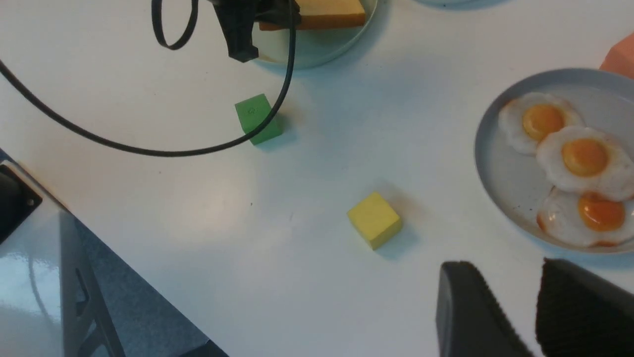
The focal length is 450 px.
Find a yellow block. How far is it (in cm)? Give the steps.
Location: (375, 219)
Opposite edges: (360, 202), (390, 238)
Apparent span = √((390 - 360)² + (238 - 202)²) = 47 px
Actual span ≈ 4.3 cm
Depth = focal length × actual span / apparent span = 450 × 4.3 / 47 = 41.2 cm
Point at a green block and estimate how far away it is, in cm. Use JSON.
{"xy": [254, 108], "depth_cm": 46.0}
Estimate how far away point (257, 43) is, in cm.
53.6
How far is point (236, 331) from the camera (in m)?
0.416
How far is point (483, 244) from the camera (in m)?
0.408
